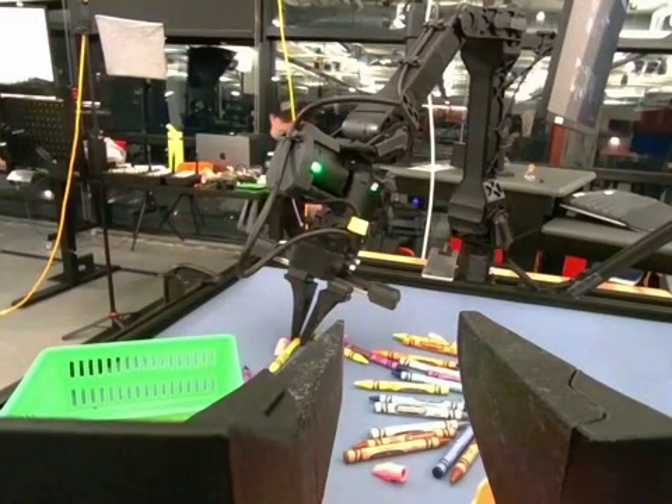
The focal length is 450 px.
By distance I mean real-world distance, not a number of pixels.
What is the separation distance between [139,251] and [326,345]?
3762 millimetres

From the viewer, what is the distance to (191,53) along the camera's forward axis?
11.401 feet

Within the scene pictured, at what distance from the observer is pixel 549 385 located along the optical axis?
0.068 m

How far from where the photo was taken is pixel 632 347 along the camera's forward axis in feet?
1.810

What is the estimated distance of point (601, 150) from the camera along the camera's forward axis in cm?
326.3

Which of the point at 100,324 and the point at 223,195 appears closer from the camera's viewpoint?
the point at 223,195

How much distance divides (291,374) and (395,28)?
141.89 inches

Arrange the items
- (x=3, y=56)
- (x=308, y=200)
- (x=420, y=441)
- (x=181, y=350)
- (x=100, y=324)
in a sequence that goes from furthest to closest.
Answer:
(x=3, y=56)
(x=100, y=324)
(x=308, y=200)
(x=181, y=350)
(x=420, y=441)

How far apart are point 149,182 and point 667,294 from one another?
208.0 cm

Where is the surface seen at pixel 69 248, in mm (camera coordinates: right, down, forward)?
(-1629, -21, 2810)

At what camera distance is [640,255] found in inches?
24.97

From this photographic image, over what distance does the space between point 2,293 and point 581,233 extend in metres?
3.057

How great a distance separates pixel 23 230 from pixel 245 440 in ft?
14.993

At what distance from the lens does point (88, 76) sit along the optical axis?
2.197m

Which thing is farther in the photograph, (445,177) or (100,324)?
(100,324)

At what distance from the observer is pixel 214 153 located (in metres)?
2.465

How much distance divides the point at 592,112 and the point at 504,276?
791 millimetres

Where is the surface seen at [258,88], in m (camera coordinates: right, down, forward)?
(-0.580, -1.221, 3.424)

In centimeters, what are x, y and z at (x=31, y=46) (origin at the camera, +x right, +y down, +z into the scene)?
(-222.0, -149.6, 336.7)

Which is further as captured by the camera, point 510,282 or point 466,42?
point 510,282

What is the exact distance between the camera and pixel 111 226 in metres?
3.732

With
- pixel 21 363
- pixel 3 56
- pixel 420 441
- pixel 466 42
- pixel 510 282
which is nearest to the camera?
pixel 420 441

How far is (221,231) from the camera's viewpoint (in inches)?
144.68
